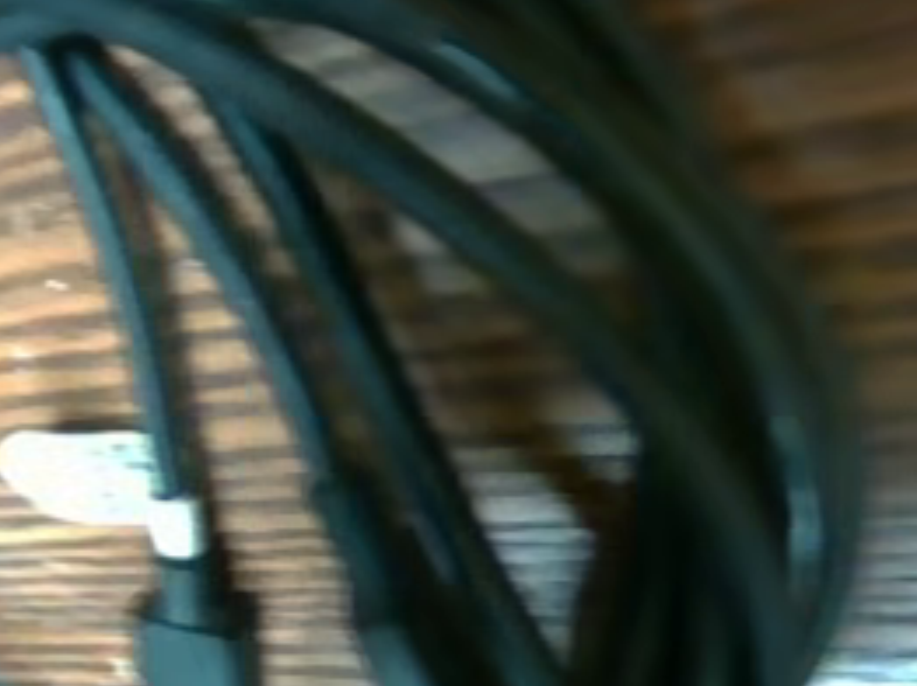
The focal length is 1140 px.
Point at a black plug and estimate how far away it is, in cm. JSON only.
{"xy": [197, 614], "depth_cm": 11.4}
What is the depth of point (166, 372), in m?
0.107
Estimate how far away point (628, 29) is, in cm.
7.8
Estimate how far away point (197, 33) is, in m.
0.082
